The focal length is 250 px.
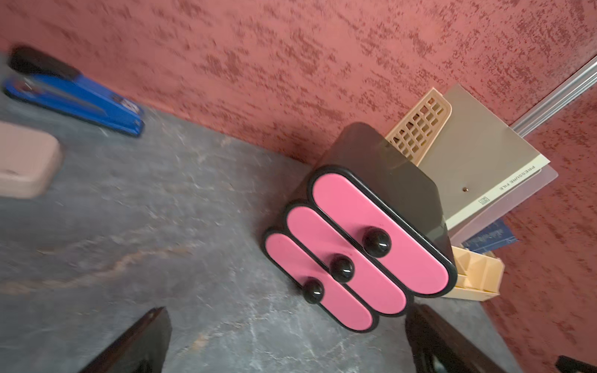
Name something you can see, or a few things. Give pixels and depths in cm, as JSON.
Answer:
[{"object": "lattice file rack", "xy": [419, 121], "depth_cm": 57.5}]

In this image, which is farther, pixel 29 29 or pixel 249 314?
pixel 29 29

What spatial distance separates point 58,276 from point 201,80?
0.340 m

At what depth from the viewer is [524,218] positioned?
68.7cm

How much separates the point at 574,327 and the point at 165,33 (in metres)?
0.982

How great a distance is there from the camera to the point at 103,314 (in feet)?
0.755

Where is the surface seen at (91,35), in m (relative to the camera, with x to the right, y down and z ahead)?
(-0.313, -0.214, 0.358)

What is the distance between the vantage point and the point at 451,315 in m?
0.563

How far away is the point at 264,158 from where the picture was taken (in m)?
0.525

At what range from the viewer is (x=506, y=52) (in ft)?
1.786

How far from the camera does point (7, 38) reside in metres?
0.337

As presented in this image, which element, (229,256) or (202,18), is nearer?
(229,256)

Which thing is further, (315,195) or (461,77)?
(461,77)

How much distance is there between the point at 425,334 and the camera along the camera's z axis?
88 mm

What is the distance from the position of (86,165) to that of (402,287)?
41.0 cm

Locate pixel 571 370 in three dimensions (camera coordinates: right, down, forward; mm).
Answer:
(313, 197, 308)

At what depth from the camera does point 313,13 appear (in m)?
0.405

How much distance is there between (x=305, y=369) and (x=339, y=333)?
78 mm
